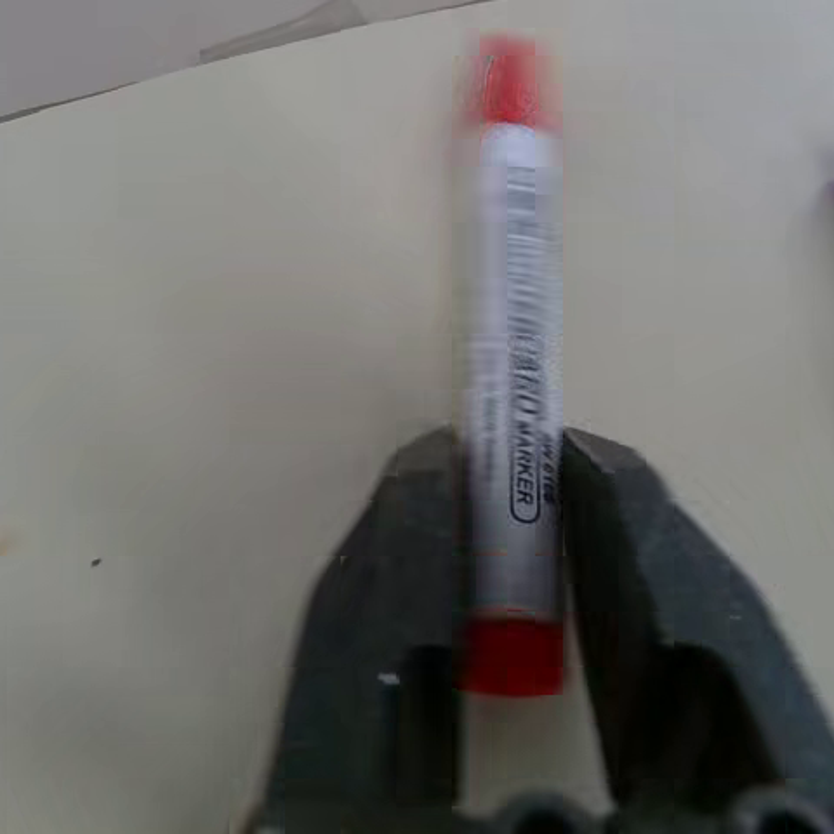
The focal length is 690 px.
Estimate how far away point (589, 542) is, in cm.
8.3
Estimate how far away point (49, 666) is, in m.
0.085
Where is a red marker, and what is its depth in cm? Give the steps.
Position in the image: (515, 424)
Edges: (470, 366), (558, 366)
Size in pixels = 558 − 470 = 88 px
Physical size ≈ 1.3 cm
Distance from the camera = focal length × physical size ÷ size in pixels = 690 × 1.3 ÷ 88 = 10.2 cm
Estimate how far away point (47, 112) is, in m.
0.131
